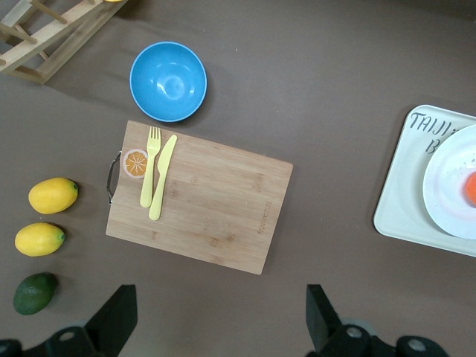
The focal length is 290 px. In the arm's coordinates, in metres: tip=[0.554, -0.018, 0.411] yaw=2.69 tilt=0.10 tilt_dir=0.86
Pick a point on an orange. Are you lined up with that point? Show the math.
Orange: pixel (134, 161)
Where the gripper would land: (240, 174)
Gap right in the image ~ -0.204 m
Gap up in the image ~ 0.029 m
Image right, in the arm's axes = (cos(yaw), sin(yaw)) = (cos(2.69), sin(2.69)) = (-0.900, 0.436)
Image up, in the arm's axes = (-sin(yaw), cos(yaw)) = (-0.436, -0.900)
Move = gap right * image right + gap up * image up = -0.204 * (-0.900, 0.436) + 0.029 * (-0.436, -0.900) = (0.171, -0.115) m
New position = tip + move = (0.554, -0.018) + (0.171, -0.115) = (0.725, -0.133) m
Distance to move = sqrt(0.171**2 + (-0.115)**2) = 0.206 m
Lined up (within 0.02 m)? 0.206 >= 0.02, so no
